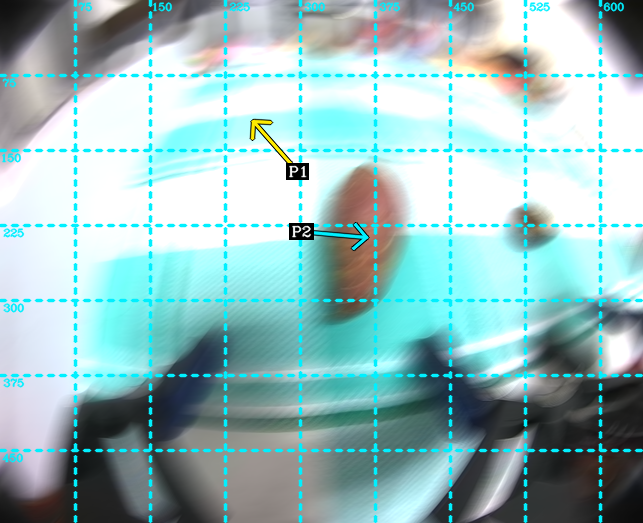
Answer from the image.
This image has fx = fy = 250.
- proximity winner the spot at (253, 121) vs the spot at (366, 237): The spot at (366, 237)
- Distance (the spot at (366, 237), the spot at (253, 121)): 18 centimetres
